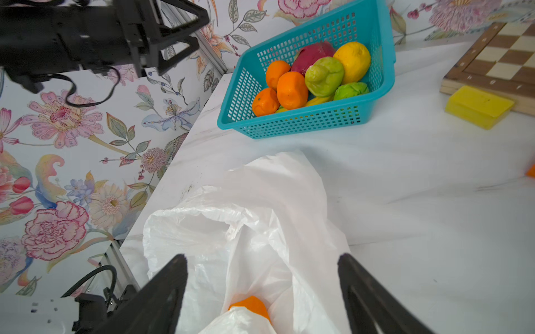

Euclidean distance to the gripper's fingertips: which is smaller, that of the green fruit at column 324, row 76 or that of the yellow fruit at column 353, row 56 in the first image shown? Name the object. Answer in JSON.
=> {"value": "green fruit"}
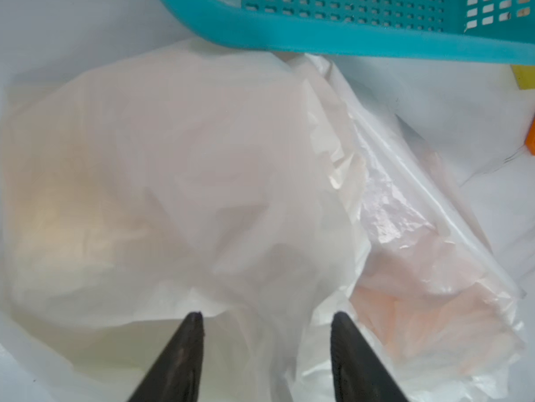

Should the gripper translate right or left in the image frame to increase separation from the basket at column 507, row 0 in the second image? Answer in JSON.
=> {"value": "left"}
